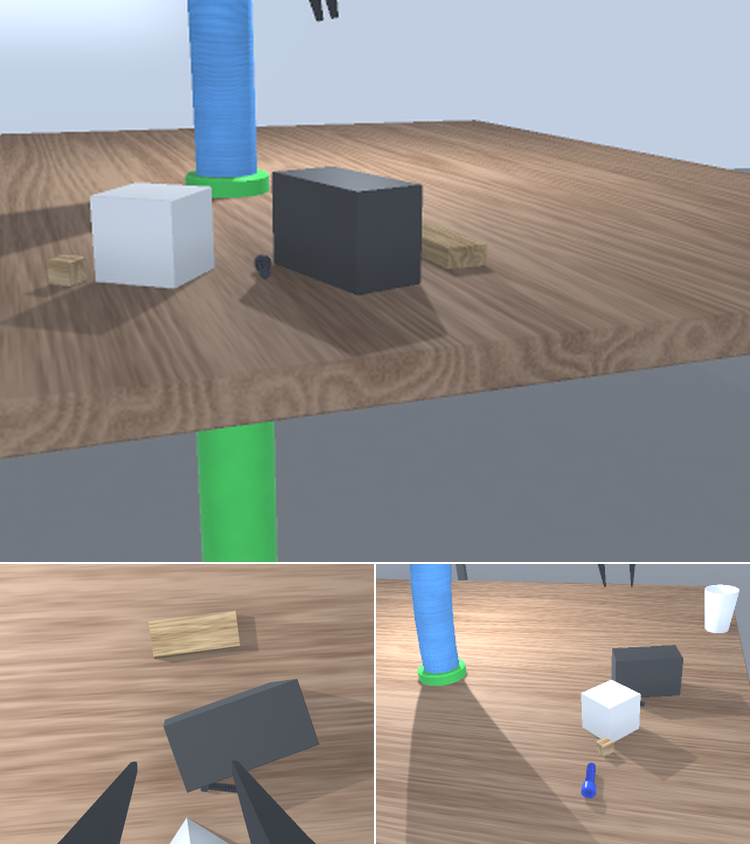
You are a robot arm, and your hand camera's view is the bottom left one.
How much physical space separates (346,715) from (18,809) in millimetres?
331

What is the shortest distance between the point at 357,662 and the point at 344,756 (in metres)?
0.093

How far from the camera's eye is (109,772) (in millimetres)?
318

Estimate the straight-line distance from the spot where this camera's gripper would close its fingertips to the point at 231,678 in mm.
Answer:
191

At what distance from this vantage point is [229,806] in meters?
0.325

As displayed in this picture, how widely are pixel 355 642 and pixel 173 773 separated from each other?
0.723ft

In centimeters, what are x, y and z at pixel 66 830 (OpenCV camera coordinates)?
(-11.5, 12.2, 31.7)

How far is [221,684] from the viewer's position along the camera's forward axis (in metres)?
0.321

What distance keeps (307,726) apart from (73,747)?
0.692 feet

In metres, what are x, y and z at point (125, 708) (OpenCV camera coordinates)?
(-0.059, 0.005, 0.317)

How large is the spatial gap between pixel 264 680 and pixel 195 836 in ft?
0.521

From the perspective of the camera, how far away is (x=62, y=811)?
31.7 centimetres

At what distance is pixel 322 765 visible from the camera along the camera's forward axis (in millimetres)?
328

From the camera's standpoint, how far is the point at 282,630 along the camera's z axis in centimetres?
32.3

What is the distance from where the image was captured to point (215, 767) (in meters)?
0.252

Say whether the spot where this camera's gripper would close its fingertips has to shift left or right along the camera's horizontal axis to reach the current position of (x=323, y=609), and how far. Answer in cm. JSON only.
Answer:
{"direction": "right", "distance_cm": 13.5}

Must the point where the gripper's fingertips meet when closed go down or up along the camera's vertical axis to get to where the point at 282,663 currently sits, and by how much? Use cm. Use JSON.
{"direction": "up", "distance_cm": 6.6}

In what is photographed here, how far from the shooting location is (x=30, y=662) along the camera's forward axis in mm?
311

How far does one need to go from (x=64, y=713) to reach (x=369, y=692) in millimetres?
298

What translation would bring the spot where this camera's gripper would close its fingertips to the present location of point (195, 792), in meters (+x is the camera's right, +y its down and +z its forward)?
(0.010, 0.060, 0.180)

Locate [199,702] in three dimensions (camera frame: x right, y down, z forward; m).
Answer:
(0.012, -0.002, 0.320)

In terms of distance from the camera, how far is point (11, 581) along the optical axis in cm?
30.8
